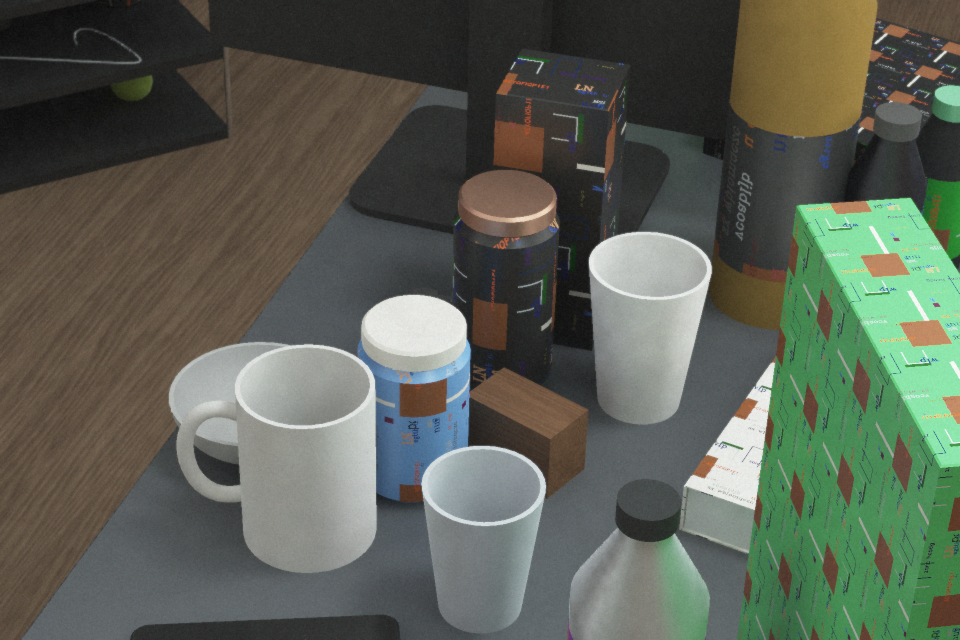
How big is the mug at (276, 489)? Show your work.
Real size ≈ 12.9 cm
Endpoints: (276, 349), (276, 567)
Apparent size = 567 - 349 = 218 px
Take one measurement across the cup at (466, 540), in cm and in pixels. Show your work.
Real size ≈ 5.8 cm
Endpoints: (429, 540), (534, 540)
Apparent size = 534 - 429 = 105 px
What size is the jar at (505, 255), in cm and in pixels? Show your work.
Real size ≈ 12.8 cm
Endpoints: (503, 367), (507, 170)
Apparent size = √((507 - 503)² + (367 - 170)²) = 197 px
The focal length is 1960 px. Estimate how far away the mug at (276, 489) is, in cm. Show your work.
Depth = focal length · real size / apparent size = 1960 · 12.9 / 218 = 116.0 cm
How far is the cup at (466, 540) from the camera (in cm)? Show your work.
Depth = focal length · real size / apparent size = 1960 · 5.8 / 105 = 108.3 cm
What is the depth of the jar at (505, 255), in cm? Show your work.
Depth = focal length · real size / apparent size = 1960 · 12.8 / 197 = 127.4 cm
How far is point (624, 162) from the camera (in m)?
1.537
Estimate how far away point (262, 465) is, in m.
1.120
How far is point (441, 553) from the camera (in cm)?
108.9
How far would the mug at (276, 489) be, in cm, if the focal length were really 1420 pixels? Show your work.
Depth = focal length · real size / apparent size = 1420 · 12.9 / 218 = 84.0 cm
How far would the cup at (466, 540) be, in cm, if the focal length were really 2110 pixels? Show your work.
Depth = focal length · real size / apparent size = 2110 · 5.8 / 105 = 116.6 cm
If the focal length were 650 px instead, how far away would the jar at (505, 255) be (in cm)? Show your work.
Depth = focal length · real size / apparent size = 650 · 12.8 / 197 = 42.2 cm
